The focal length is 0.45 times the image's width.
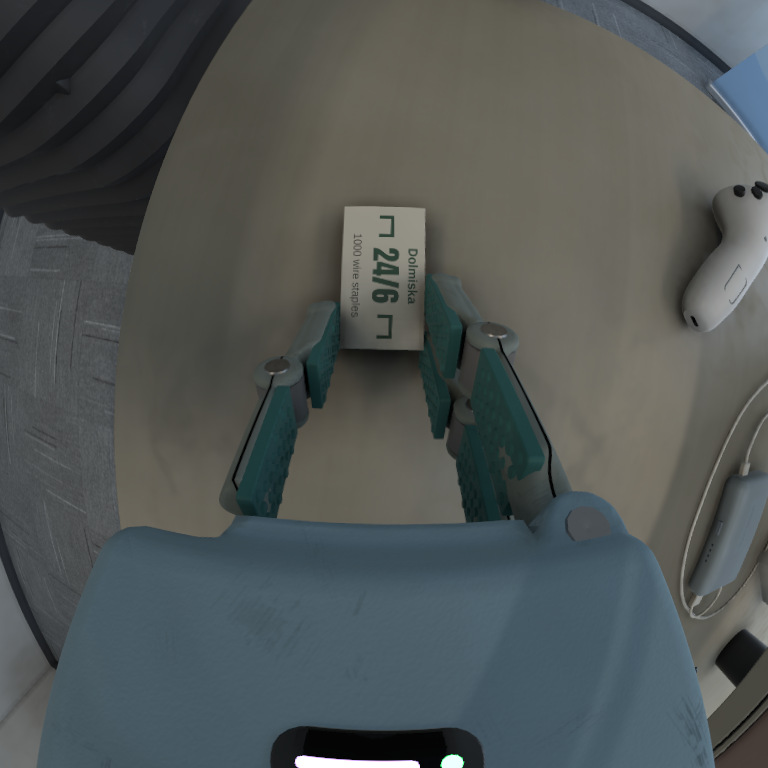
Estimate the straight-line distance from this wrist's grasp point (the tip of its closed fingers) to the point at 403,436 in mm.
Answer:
52

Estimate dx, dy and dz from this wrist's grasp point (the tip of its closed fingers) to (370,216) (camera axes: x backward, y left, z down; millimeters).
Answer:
(-3, 5, -54)

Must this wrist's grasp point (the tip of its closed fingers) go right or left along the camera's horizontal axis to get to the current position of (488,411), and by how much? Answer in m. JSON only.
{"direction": "right", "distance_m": 0.025}

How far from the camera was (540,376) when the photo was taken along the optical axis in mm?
159

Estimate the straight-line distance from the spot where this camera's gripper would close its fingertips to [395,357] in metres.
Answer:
0.029

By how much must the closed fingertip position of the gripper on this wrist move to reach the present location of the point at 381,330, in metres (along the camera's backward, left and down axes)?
(-0.009, 0.000, -0.006)

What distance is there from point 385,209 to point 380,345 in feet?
0.191

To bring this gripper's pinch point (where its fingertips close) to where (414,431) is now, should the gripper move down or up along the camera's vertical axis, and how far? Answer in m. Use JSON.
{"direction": "down", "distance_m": 0.038}

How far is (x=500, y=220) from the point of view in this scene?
0.492 feet

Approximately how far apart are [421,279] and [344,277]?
1.24 inches

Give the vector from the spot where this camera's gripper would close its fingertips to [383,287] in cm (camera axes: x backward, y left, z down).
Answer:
(-0.7, -0.1, -2.3)

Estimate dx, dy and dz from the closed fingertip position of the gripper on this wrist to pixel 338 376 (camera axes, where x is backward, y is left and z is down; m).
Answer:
(-0.028, 0.020, 0.012)

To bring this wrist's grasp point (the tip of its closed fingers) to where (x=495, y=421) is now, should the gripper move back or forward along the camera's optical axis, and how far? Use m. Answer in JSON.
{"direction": "back", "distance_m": 0.060}

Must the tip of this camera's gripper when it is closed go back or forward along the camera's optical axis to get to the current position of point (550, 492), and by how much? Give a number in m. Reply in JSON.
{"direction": "back", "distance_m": 0.077}

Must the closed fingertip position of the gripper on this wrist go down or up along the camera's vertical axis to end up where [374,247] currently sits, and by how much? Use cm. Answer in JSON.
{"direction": "up", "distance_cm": 4.0}

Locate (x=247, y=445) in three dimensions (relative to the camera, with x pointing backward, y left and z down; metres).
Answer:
(-0.072, 0.030, 0.014)

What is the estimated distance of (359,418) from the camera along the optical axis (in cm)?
16.0

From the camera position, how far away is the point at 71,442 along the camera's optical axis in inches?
36.52

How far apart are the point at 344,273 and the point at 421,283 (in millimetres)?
32

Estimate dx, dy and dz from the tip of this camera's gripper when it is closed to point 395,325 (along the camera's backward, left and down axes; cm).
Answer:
(-0.9, -0.5, -0.8)
